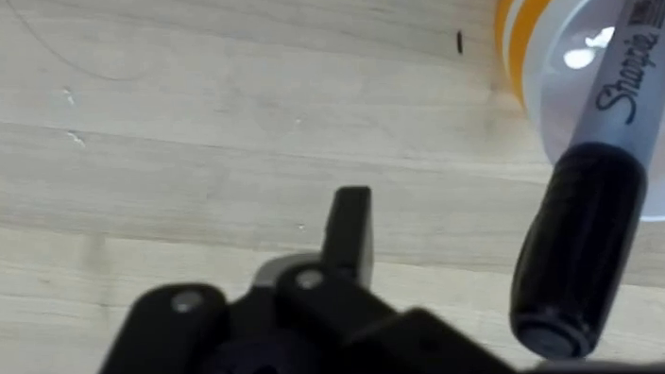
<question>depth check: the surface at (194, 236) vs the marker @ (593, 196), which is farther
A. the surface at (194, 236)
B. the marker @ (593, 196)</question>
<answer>A</answer>
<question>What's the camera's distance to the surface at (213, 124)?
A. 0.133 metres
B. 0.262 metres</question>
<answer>B</answer>
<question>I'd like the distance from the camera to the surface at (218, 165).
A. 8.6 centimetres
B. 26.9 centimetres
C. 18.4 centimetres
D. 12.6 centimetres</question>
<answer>B</answer>
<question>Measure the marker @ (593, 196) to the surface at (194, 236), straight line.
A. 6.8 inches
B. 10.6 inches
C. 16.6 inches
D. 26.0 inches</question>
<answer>A</answer>
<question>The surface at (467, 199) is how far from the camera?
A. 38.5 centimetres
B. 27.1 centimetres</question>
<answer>B</answer>
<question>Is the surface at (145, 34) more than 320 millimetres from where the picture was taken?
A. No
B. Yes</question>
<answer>A</answer>
